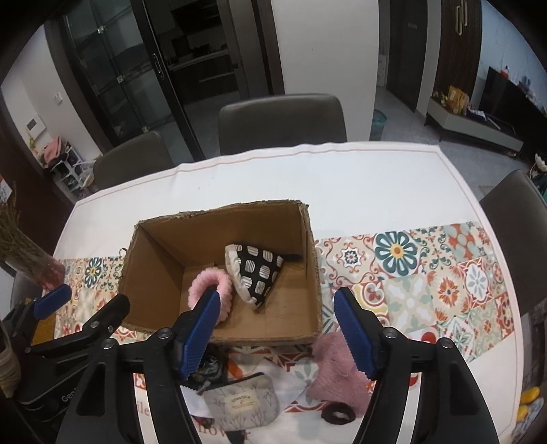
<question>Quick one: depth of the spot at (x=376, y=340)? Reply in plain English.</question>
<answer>Measured from the camera, the spot at (x=376, y=340) is 7.1 cm away.</answer>
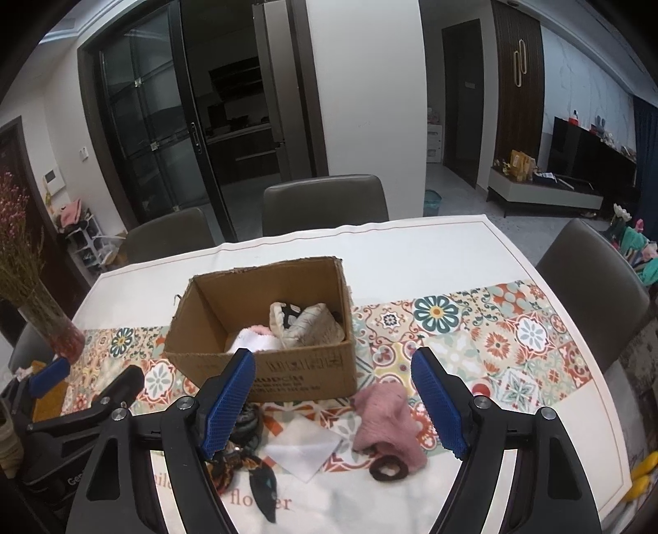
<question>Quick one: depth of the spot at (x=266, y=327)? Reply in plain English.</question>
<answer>Measured from the camera, the spot at (x=266, y=327) is 39.8 cm away.</answer>
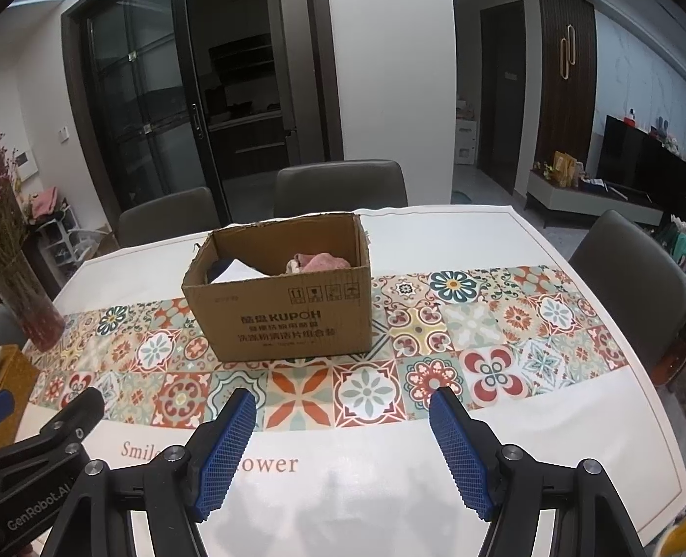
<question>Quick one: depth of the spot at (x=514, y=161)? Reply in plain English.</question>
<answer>Measured from the camera, the spot at (x=514, y=161) is 262.9 cm away.</answer>
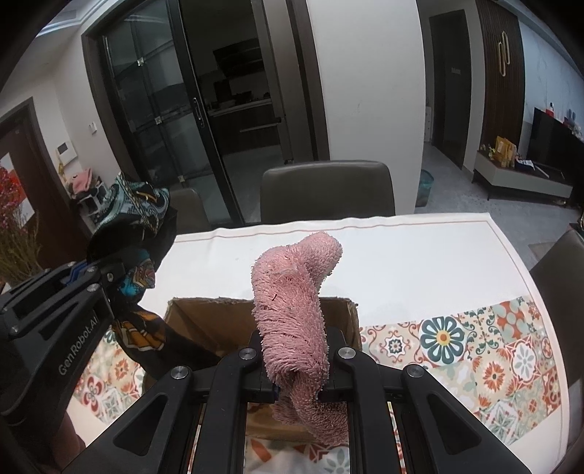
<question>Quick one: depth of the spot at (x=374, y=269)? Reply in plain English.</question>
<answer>Measured from the camera, the spot at (x=374, y=269) is 44.3 cm away.</answer>
